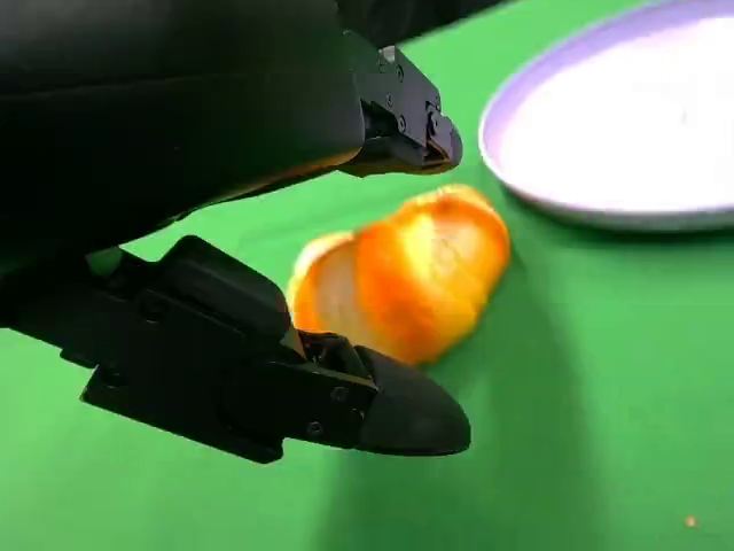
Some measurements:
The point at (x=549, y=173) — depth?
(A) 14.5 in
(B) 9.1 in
(B)
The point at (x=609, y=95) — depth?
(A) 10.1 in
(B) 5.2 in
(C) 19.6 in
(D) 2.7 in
(A)
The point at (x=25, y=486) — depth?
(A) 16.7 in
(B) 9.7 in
(B)
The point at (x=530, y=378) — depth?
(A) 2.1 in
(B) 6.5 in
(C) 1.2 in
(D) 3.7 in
(B)
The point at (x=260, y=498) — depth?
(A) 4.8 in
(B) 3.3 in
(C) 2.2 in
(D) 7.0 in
(D)
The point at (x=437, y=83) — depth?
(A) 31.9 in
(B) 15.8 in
(B)
